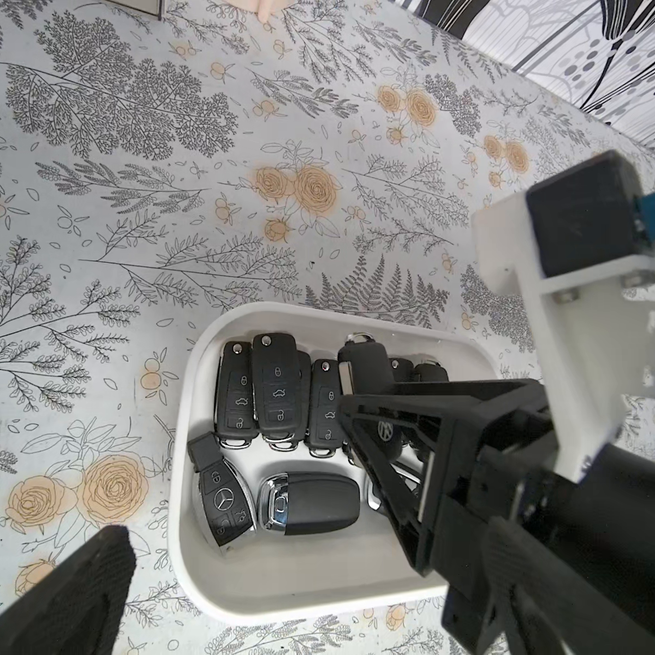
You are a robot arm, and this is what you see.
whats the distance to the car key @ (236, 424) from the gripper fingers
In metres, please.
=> around 0.166 m
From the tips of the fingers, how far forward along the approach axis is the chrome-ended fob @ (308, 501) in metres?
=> around 0.123 m
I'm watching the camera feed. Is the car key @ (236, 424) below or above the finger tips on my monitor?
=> above
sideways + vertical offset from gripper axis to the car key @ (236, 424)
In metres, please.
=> 0.045 m left, 0.081 m down
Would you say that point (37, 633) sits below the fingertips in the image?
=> yes
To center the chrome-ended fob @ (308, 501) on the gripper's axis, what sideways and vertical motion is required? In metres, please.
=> 0.005 m right, 0.136 m down
